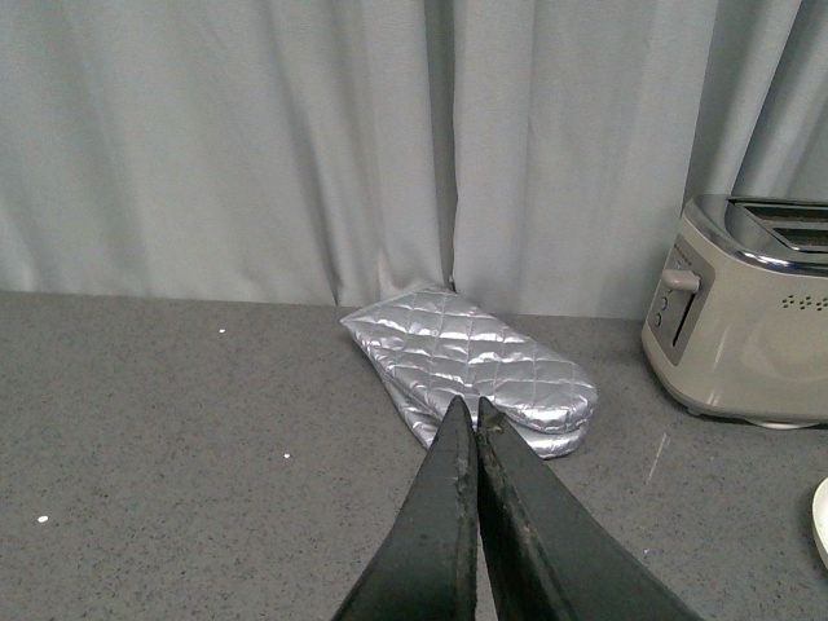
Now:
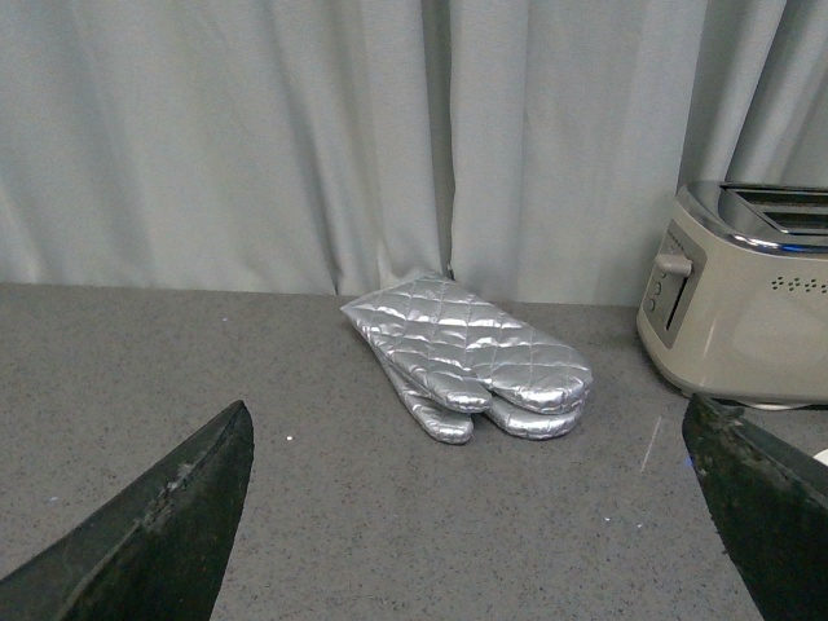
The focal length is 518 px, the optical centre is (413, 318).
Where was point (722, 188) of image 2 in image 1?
[730, 202]
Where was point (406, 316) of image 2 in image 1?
[407, 329]
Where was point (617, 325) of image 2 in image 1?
[622, 339]
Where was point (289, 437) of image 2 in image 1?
[286, 455]
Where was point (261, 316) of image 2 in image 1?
[259, 327]
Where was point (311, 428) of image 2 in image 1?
[308, 446]
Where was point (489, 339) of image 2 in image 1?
[492, 354]
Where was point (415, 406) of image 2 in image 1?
[416, 424]
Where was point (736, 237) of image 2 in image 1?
[746, 254]
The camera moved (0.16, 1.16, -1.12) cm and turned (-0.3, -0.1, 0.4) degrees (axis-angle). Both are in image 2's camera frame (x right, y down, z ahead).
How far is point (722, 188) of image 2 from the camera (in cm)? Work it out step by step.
Same point in image 1: (730, 202)
Lens distortion: small
Corrected for the turn = (730, 202) rotated by (0.3, 0.1, -0.4) degrees = (731, 197)
Shift in x = 731 - 722 = 9 px, too small to triangulate
Estimated depth: about 53.1 cm
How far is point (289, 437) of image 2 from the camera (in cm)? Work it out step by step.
Same point in image 1: (286, 455)
Lens distortion: small
Corrected for the turn = (286, 455) rotated by (0.3, 0.1, -0.4) degrees = (288, 453)
Shift in y = 453 - 437 = 16 px
Pixels from centre = 453 - 318 = 135 px
Depth = (focal length * move down - pixels from centre * move ahead) / shift = (518 * 1.16 - 135 * (-1.12)) / 16 = (600.88 - (-151.2)) / 16 = 752.08 / 16 = 47.0 cm
